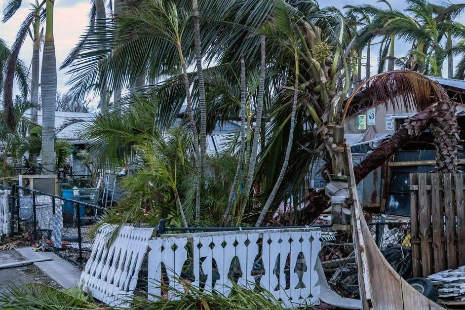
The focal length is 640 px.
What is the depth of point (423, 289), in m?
7.004
